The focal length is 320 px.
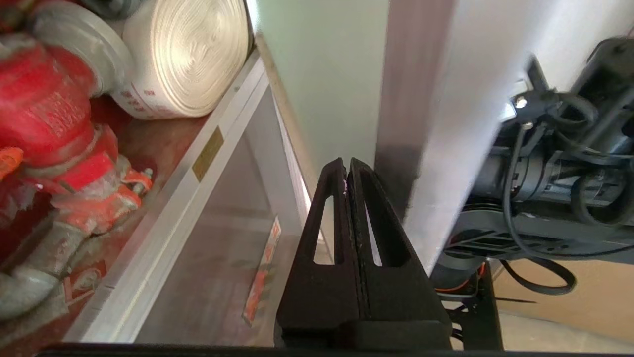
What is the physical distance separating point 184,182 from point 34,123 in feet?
0.612

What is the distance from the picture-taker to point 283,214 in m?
0.958

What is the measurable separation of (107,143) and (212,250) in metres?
0.246

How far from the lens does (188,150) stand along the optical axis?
48.3cm

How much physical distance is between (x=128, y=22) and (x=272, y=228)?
1.858 feet

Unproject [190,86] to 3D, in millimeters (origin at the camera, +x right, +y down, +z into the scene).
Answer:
(-195, -147, 502)

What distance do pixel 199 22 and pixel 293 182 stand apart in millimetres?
555

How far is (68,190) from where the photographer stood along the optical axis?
0.357 meters

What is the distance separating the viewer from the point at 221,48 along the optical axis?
1.922 feet

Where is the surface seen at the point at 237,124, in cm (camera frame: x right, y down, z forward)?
(-14.7, -10.6, 60.3)

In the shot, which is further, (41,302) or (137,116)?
(137,116)

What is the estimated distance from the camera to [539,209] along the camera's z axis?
267mm

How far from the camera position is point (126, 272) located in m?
0.362

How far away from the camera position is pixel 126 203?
0.403 m

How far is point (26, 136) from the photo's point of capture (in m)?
0.293

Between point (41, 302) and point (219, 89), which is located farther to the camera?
point (219, 89)

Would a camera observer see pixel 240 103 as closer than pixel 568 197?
No
